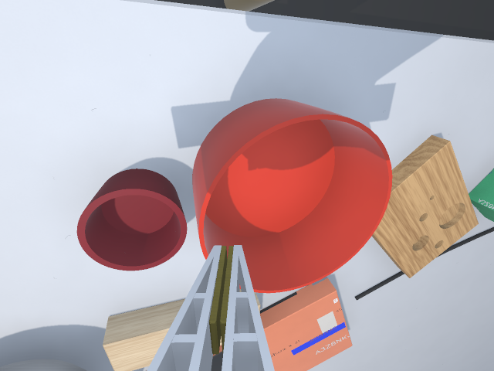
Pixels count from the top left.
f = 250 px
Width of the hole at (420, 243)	0.021 metres
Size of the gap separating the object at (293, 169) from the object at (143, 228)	0.006 metres
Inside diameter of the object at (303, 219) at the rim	0.120 metres
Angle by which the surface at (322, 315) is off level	0 deg
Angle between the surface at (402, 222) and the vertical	90 deg
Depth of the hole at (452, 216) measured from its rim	0.006 metres
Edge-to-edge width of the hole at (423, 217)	0.010 metres
